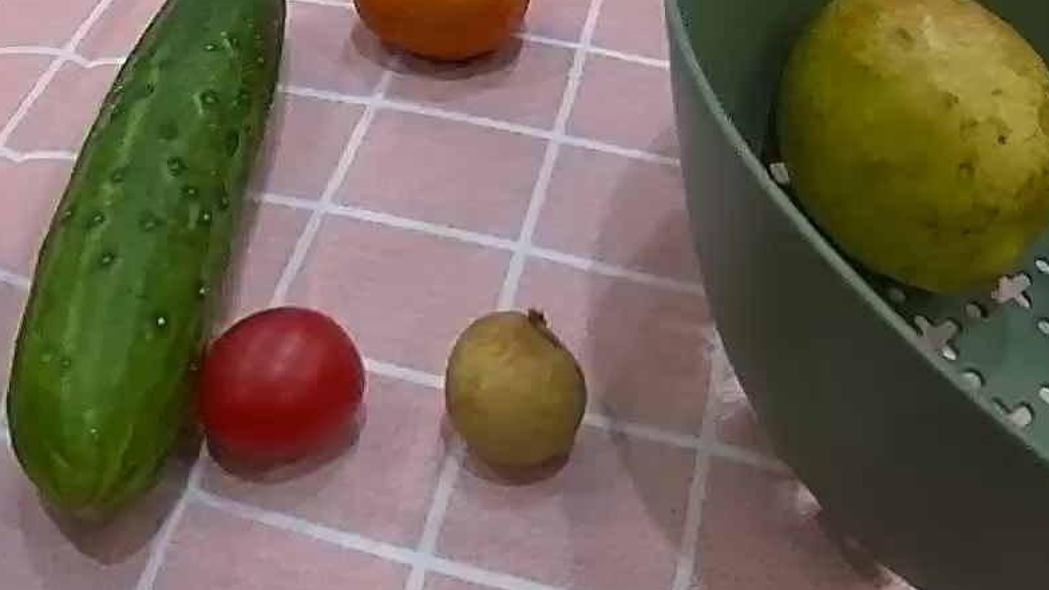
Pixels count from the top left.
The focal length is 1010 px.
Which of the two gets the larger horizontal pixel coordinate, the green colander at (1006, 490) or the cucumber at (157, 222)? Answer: The green colander.
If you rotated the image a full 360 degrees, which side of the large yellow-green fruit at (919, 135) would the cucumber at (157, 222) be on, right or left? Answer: Left.
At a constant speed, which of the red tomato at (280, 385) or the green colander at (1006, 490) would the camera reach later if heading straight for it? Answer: The red tomato.
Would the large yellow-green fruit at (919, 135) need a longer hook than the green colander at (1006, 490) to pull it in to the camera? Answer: Yes.
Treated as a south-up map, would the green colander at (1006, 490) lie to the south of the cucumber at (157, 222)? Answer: No.
